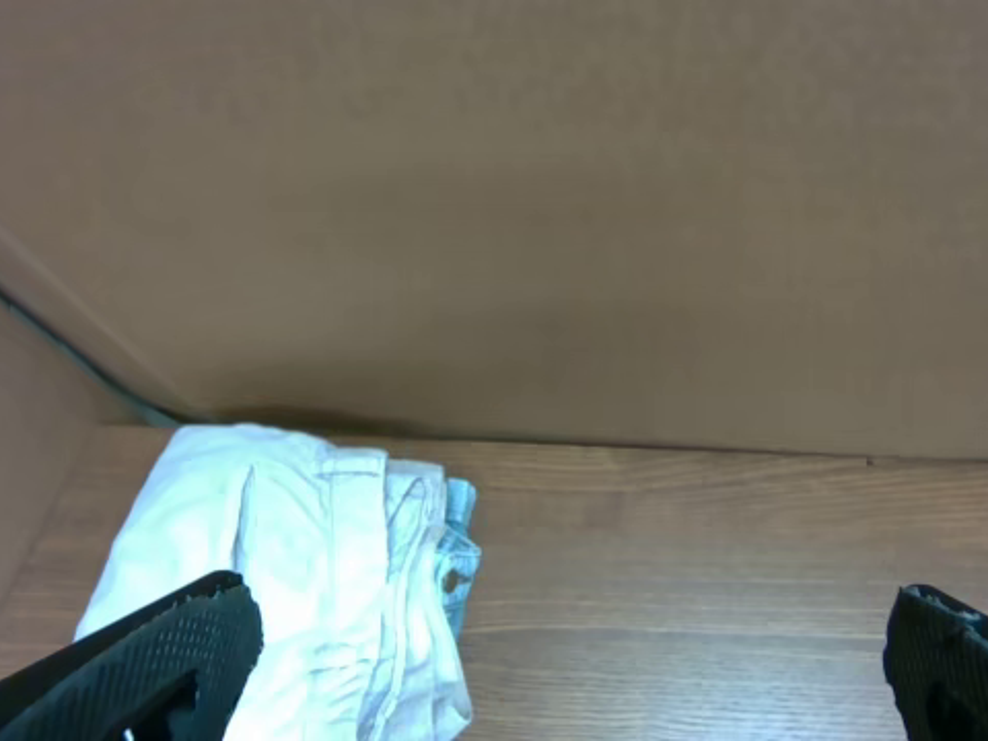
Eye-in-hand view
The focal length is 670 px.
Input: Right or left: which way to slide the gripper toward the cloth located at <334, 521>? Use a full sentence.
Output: With the gripper as reference, the cloth located at <334, 521> sits to the left.
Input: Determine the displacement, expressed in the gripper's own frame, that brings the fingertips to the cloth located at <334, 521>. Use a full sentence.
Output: In the end effector's own frame, reaching the cloth located at <334, 521> takes a move of 6.8 inches left, 9.3 inches down and 12.4 inches forward.
